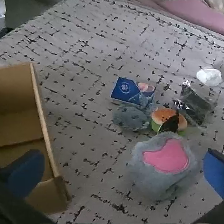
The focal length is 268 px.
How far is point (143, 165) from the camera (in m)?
0.303
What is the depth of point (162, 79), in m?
0.517
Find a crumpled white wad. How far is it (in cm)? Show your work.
Location: (209, 76)
Opposite edges: (196, 72), (221, 80)
Size in the image = √((221 − 196)² + (80 − 72)²) = 26 px
Real size ≈ 5.2 cm
Distance = focal length × real size ÷ size in the image = 268 × 5.2 ÷ 26 = 53.6 cm
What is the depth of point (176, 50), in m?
0.584
